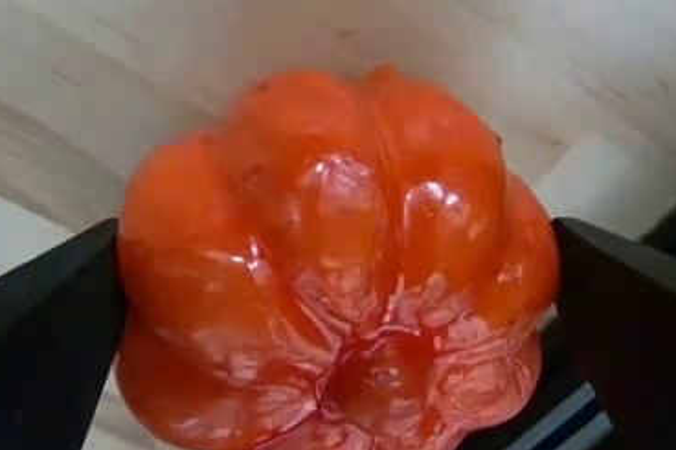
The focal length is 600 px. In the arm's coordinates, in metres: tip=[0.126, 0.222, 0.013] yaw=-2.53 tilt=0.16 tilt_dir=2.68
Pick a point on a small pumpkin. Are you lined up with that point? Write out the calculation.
Small pumpkin: pixel (333, 270)
Going straight down, the gripper lands at: (357, 251)
Gap right in the picture ≈ -0.009 m
Gap up in the picture ≈ 0.016 m (measured parallel to the ground, though from here the point appears below the landing spot)
Picture right, in the arm's axes = (cos(yaw), sin(yaw)) = (cos(-2.53), sin(-2.53)) = (-0.819, -0.574)
Picture up, in the arm's axes = (-sin(yaw), cos(yaw)) = (0.574, -0.819)
Move = gap right · picture right + gap up · picture up = -0.009 · (-0.819, -0.574) + 0.016 · (0.574, -0.819) = (0.017, -0.008) m
Target = tip + move = (0.126, 0.222) + (0.017, -0.008) = (0.143, 0.214) m
Distance to move = √(0.017² + (-0.008)²) = 0.019 m
Lined up (within 0.02 m)? 0.019 < 0.02, so yes
